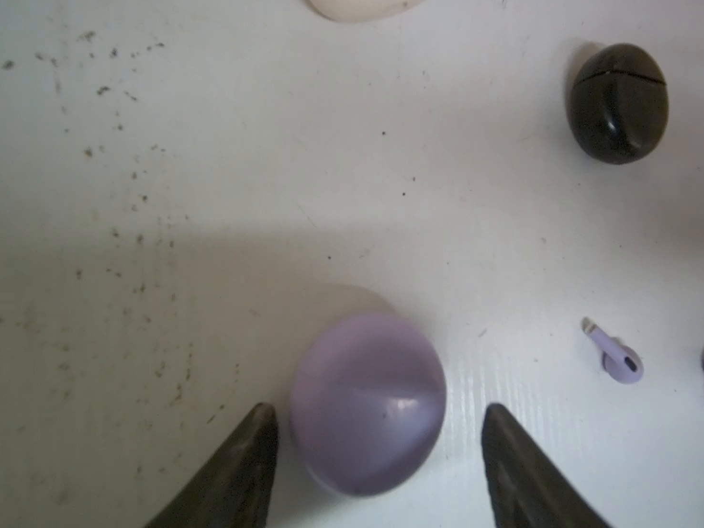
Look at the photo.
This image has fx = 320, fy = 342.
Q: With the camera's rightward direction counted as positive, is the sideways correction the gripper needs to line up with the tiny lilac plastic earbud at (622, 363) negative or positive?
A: positive
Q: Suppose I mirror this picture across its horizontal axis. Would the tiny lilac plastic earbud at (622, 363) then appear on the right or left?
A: right
